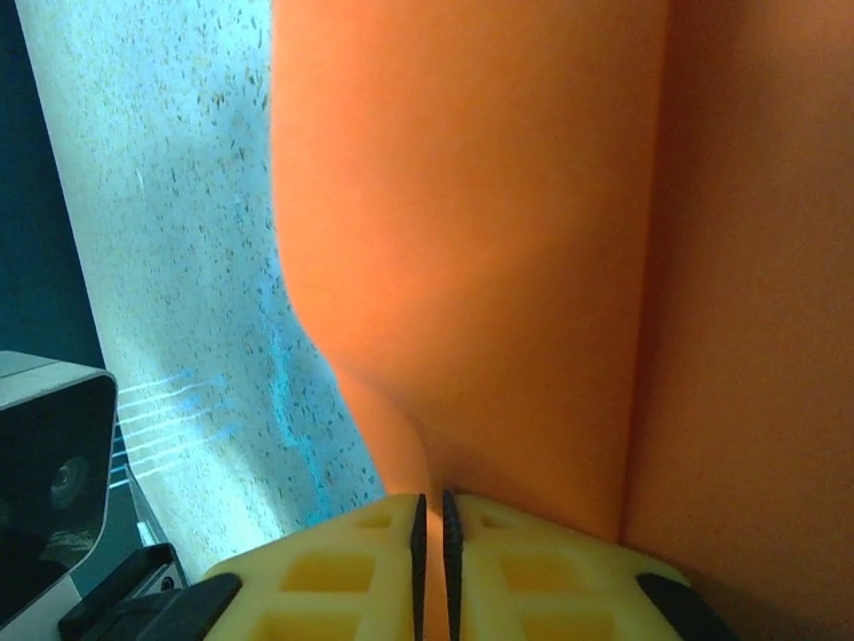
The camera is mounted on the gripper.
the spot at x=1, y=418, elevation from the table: 0.063 meters.
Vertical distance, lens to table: 0.057 meters.
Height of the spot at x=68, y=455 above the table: 0.056 meters.
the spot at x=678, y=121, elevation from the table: 0.000 meters.
